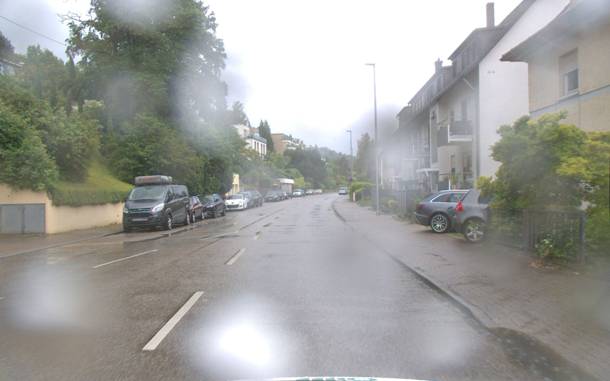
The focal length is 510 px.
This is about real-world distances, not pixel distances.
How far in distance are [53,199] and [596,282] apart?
1870 cm

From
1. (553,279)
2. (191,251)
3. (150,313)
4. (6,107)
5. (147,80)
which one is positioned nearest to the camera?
(150,313)

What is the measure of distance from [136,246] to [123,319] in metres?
15.7

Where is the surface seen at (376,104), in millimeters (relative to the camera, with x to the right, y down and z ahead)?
(3958, -4712, 30581)

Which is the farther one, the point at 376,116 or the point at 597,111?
the point at 376,116

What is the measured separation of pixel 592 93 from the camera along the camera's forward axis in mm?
15267

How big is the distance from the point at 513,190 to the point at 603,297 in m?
4.55

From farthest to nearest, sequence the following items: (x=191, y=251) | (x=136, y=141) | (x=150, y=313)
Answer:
(x=136, y=141)
(x=191, y=251)
(x=150, y=313)

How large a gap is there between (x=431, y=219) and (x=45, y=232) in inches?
564

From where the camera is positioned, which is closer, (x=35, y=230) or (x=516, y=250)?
(x=516, y=250)

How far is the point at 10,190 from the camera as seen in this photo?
63.8ft

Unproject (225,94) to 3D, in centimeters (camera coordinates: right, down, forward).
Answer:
(-1232, -1280, 7433)

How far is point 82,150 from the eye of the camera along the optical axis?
24526 mm

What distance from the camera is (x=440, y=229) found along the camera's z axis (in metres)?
17.1

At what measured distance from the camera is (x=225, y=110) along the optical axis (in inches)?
2829

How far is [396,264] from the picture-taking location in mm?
11701

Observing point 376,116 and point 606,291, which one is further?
point 376,116

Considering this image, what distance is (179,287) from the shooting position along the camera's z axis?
8.65m

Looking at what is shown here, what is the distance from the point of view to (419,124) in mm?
42542

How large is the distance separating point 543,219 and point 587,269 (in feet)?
5.59

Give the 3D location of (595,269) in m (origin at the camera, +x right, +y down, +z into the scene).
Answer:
(4.85, 1.33, 8.70)

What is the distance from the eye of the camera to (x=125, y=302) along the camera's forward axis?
292 inches

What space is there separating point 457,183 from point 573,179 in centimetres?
2079
